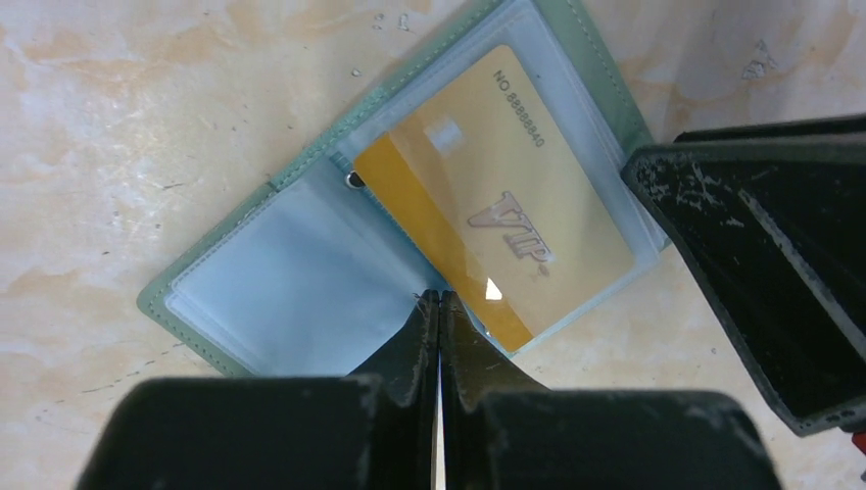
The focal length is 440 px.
from the camera's view, the orange-yellow credit card is, relative to the card holder at <287, 293>, on the right.
the on-screen vertical direction for getting the card holder at <287, 293> to the orange-yellow credit card is up
